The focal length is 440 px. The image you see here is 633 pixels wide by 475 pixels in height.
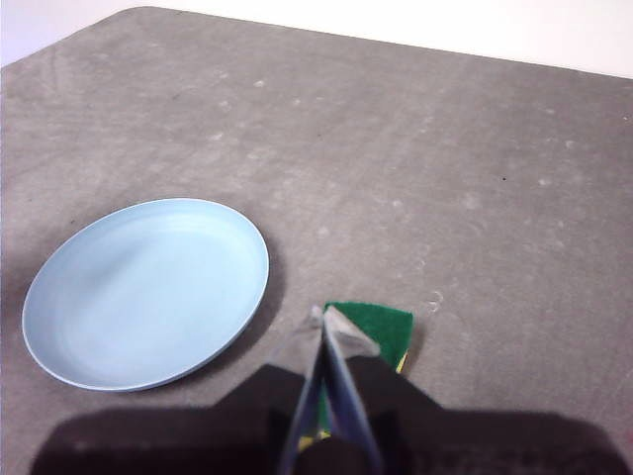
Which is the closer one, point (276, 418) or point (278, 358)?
point (276, 418)

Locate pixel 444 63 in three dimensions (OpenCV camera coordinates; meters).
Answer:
(0.184, -0.264, 0.684)

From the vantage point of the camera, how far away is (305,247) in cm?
43.1

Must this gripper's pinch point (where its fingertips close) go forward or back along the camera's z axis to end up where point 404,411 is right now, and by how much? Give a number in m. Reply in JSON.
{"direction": "back", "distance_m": 0.064}

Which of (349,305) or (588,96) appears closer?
(349,305)

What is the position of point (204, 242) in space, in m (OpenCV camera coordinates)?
(-0.116, 0.006, 0.431)

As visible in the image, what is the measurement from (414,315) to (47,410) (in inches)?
11.41

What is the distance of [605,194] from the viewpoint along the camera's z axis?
461 millimetres

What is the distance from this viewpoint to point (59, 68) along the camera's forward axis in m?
0.739

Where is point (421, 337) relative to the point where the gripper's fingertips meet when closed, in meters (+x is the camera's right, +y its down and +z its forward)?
(0.077, 0.052, 0.233)

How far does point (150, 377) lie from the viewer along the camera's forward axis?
0.336 metres

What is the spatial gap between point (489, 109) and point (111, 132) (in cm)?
49.8

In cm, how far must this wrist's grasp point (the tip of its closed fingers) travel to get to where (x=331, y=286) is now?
27.4

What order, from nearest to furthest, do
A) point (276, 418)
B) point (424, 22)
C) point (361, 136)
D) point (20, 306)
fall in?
1. point (276, 418)
2. point (20, 306)
3. point (361, 136)
4. point (424, 22)

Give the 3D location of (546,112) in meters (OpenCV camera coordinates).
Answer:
(0.284, -0.159, 0.574)

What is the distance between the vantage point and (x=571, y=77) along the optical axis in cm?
63.4

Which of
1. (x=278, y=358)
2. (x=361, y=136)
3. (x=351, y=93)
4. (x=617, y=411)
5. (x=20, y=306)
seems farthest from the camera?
(x=351, y=93)

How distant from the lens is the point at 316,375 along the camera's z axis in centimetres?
10.8

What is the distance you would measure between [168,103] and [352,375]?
0.633 m

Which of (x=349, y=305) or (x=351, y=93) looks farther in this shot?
(x=351, y=93)

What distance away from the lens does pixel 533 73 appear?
0.649 meters

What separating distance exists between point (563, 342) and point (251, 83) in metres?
0.538

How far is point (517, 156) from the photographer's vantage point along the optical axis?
0.512 metres

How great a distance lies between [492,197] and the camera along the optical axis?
0.467 metres

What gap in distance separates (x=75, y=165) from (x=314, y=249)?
32.8 centimetres

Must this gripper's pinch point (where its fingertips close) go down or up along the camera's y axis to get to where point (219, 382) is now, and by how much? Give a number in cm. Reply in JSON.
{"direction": "down", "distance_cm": 8.1}
